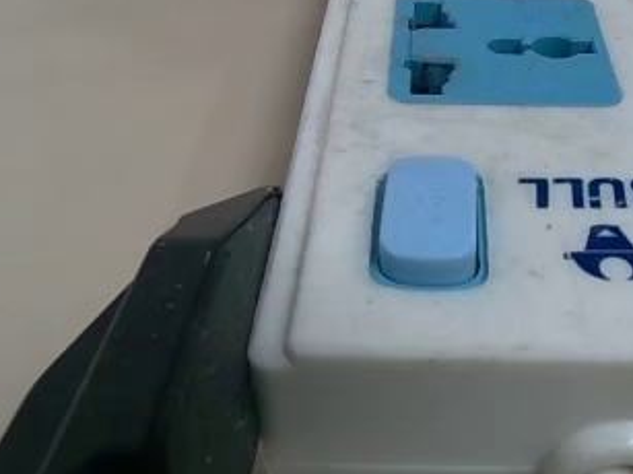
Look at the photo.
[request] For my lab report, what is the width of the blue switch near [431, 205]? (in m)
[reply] 0.011 metres.
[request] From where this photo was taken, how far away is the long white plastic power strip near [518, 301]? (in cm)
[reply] 8.4 centimetres.
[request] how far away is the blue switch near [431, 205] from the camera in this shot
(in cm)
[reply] 9.1 centimetres.
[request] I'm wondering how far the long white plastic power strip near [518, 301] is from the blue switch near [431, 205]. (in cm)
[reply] 1.5 centimetres.
